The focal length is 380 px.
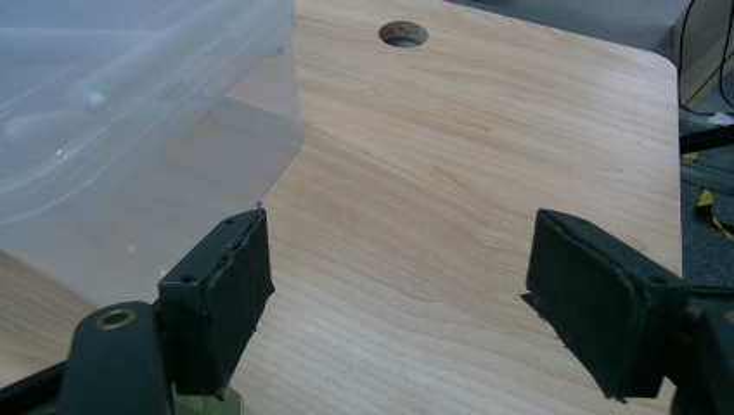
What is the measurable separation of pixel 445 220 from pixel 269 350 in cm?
13.0

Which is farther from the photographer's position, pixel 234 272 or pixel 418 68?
pixel 418 68

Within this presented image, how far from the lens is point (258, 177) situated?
0.789ft

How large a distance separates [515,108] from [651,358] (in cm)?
27.7

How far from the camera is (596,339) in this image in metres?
0.073

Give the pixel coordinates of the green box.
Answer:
(203, 403)

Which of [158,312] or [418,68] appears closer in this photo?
[158,312]

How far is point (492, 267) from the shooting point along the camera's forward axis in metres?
0.223

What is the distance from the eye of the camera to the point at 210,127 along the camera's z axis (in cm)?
18.7

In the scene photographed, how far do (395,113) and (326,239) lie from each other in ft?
0.419

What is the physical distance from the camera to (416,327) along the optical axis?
0.201 m

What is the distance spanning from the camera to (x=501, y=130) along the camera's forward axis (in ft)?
0.962

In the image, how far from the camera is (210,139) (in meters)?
0.191

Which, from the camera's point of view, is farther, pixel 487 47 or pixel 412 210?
pixel 487 47

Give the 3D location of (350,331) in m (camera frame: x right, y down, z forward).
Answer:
(-0.008, 0.066, 0.199)

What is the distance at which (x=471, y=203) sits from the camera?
0.251 m

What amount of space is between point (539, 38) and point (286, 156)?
0.286 m

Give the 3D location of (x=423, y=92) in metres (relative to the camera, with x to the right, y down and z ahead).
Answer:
(0.048, -0.097, 0.319)
